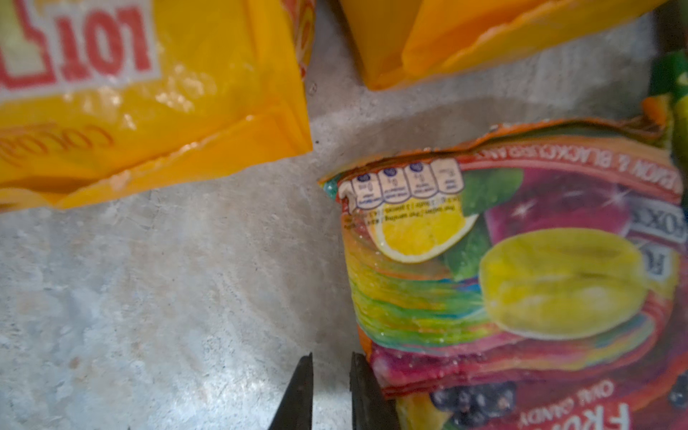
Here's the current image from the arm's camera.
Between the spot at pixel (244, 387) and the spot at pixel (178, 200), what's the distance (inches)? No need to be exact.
Looks like 3 inches.
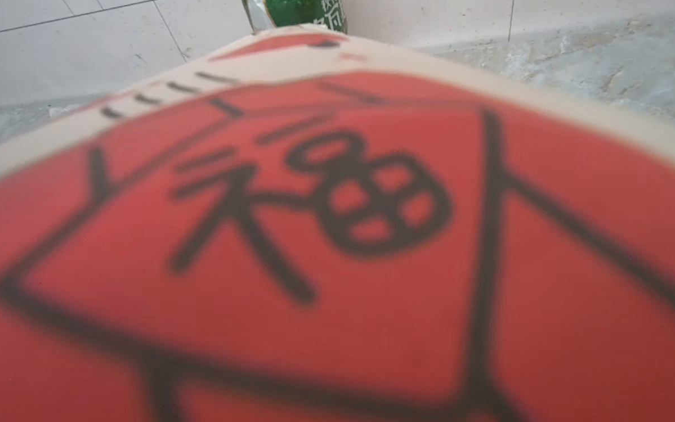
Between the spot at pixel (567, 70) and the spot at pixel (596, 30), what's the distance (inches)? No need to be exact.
Looks like 2 inches.
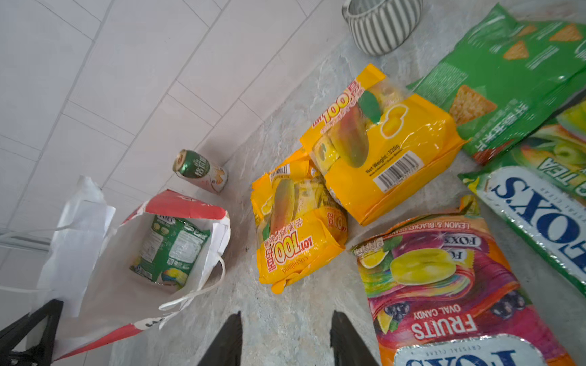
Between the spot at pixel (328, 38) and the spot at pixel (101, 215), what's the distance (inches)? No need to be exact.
Looks like 20 inches.
